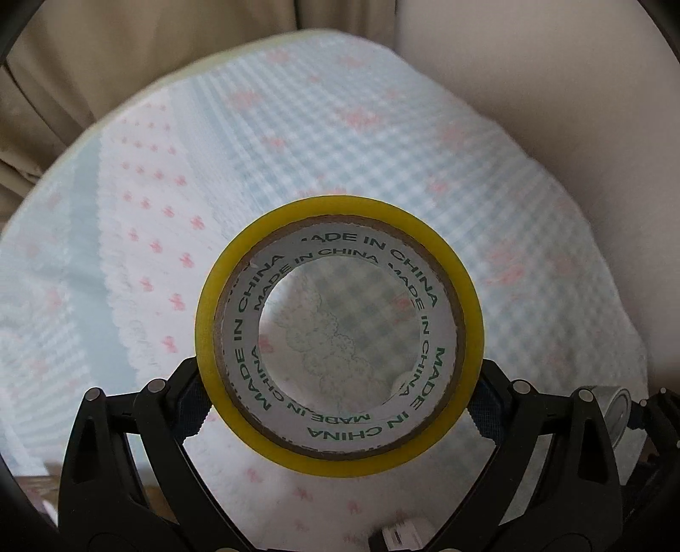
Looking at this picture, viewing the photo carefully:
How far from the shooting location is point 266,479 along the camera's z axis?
125 millimetres

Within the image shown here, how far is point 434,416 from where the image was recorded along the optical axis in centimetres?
7.3

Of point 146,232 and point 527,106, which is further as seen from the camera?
point 527,106

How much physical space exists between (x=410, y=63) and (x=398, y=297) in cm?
58.1

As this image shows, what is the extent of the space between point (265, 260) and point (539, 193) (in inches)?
11.01

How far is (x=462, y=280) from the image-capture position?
3.23 inches

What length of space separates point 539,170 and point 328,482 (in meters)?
0.364

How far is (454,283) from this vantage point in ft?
0.268

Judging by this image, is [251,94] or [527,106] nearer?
[251,94]

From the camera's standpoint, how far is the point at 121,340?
15.1 cm

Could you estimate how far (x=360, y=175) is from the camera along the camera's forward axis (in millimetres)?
207

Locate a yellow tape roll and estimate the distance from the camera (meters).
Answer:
(340, 450), 0.070 meters

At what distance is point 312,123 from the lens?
0.756ft

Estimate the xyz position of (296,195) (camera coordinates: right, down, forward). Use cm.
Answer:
(-3.4, -5.5, 19.9)

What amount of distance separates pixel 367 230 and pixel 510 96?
1.561 ft

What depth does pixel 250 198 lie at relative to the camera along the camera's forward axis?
0.647ft

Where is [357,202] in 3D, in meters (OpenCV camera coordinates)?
(0.006, -0.021, 0.086)
